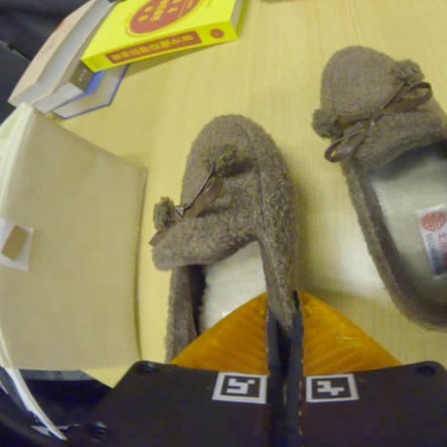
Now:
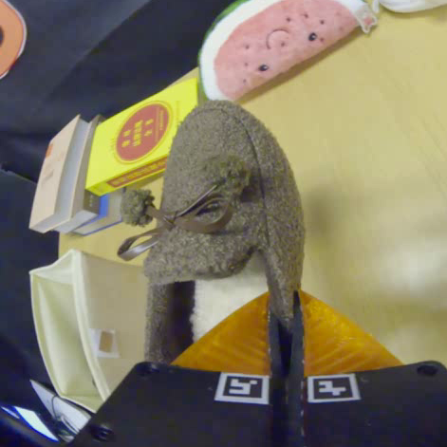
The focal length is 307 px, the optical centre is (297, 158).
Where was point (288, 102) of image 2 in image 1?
[347, 8]
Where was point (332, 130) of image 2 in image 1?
[395, 42]
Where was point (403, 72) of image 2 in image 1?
out of view
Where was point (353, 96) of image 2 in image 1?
[426, 17]
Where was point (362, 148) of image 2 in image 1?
[428, 68]
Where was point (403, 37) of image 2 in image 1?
out of view
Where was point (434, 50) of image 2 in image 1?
out of view
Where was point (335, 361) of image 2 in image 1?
on the gripper
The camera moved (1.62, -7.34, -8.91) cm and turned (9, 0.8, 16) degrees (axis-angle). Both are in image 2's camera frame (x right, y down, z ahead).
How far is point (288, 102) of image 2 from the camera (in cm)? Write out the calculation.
Same point in image 1: (347, 8)
Lens distortion: too large to triangulate
Estimated depth ~ 46.4 cm
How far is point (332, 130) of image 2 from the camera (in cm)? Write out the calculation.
Same point in image 1: (395, 42)
Lens distortion: too large to triangulate
Estimated depth ~ 40.1 cm
